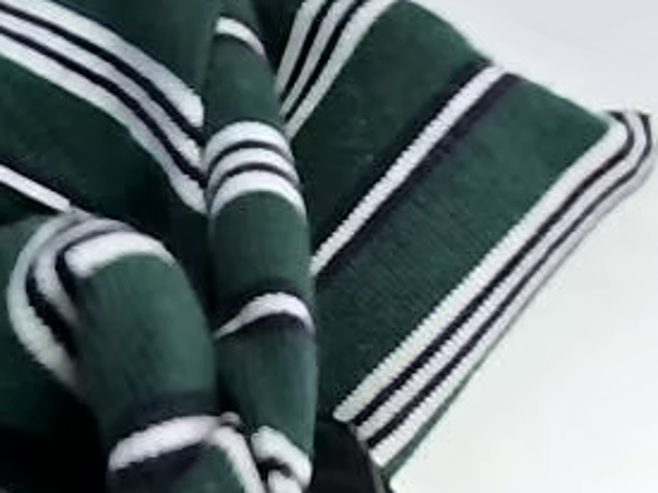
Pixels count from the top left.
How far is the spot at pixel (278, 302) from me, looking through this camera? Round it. I'd estimate 7cm.
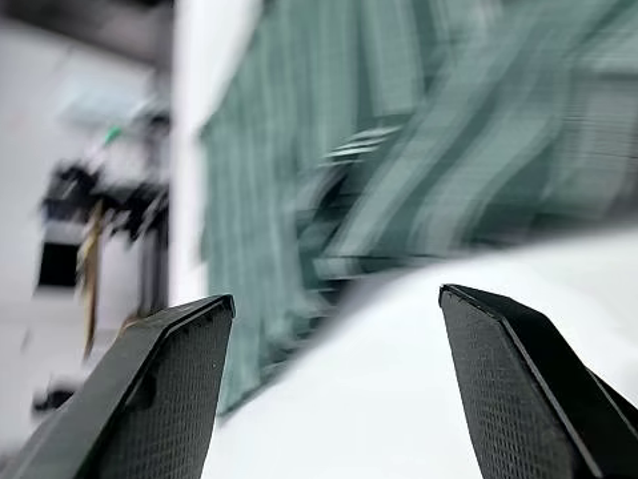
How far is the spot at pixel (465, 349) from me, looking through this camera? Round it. I'd estimate 9cm.
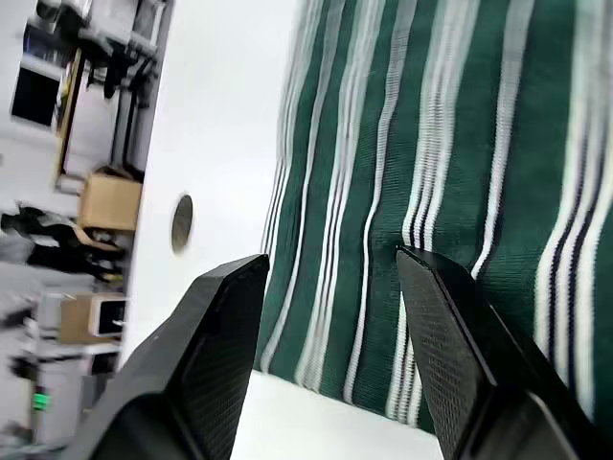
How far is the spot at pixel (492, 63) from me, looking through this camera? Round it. I'd estimate 9cm.
